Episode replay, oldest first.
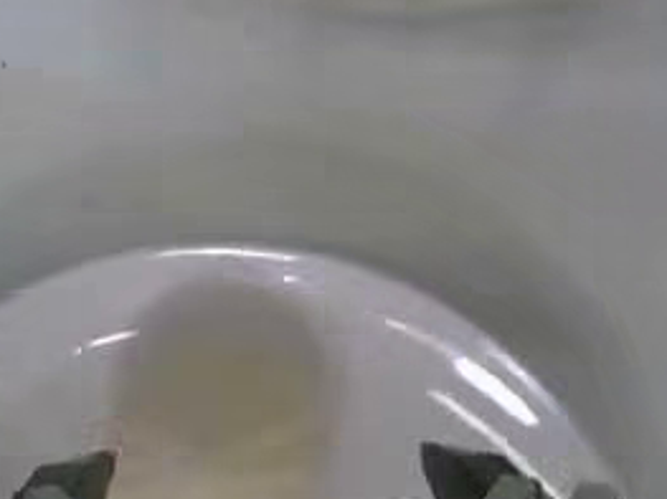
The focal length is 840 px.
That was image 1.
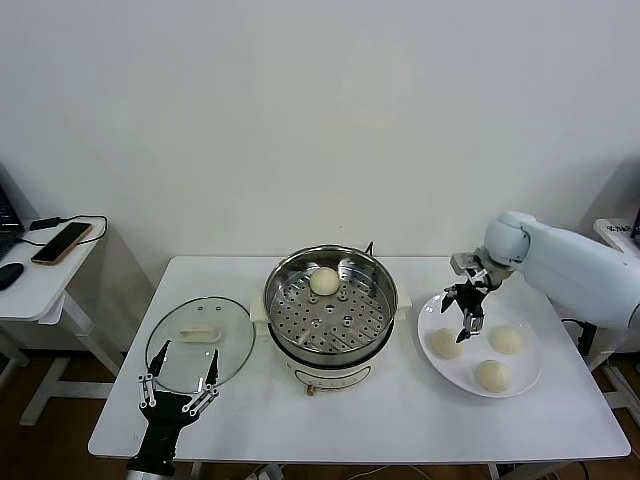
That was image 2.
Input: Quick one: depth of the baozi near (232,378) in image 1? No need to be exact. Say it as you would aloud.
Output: Thirty-one centimetres
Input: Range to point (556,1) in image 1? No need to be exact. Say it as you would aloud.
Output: Thirty-five centimetres
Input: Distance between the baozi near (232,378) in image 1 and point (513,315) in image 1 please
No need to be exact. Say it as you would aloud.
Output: Eleven centimetres
